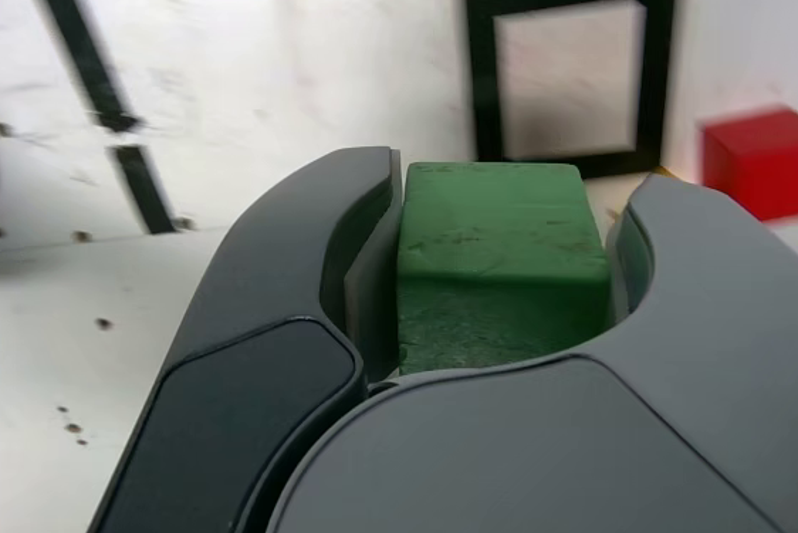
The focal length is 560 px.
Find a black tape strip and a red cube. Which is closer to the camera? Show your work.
Black tape strip: at (111, 115), depth ≈ 28.3 cm
Red cube: at (764, 158), depth ≈ 24.3 cm
Comparison: 24.3 < 28.3
Closer: red cube
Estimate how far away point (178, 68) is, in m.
0.268
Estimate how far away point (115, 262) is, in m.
0.331
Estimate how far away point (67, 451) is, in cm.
42.7
